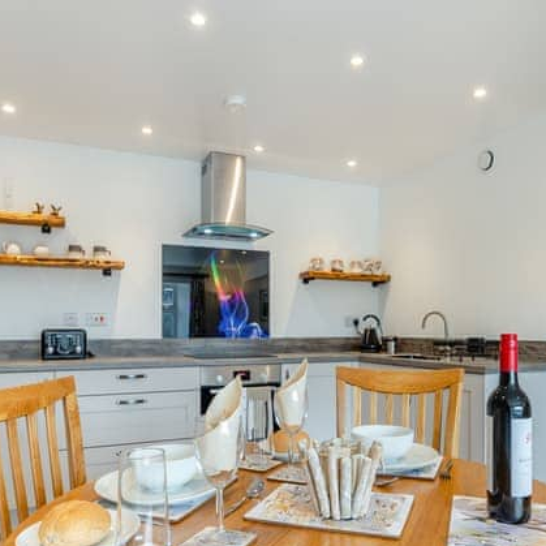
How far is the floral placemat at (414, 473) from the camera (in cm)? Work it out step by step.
Edge pixels: (378, 477), (441, 463)
Actual span ≈ 14.8 cm
Span in the image = sqrt((441 - 378)^2 + (477 - 463)^2) = 65 px
Focal length ≈ 530 px
Depth = focal length * actual span / span in the image = 530 * 14.8 / 65 = 120.7 cm
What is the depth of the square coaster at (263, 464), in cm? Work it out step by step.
Edge pixels: (240, 463), (282, 463)
Actual span ≈ 10.5 cm
Span in the image = 282 - 240 = 42 px
Depth = focal length * actual span / span in the image = 530 * 10.5 / 42 = 132.5 cm
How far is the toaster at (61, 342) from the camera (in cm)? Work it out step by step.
Edge pixels: (40, 344), (87, 342)
Actual span ≈ 29.8 cm
Span in the image = sqrt((87 - 40)^2 + (344 - 342)^2) = 47 px
Depth = focal length * actual span / span in the image = 530 * 29.8 / 47 = 336.0 cm
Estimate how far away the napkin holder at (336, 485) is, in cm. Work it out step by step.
Edge pixels: (339, 438), (339, 520)
Actual span ≈ 14.4 cm
Span in the image = 520 - 438 = 82 px
Depth = focal length * actual span / span in the image = 530 * 14.4 / 82 = 93.1 cm
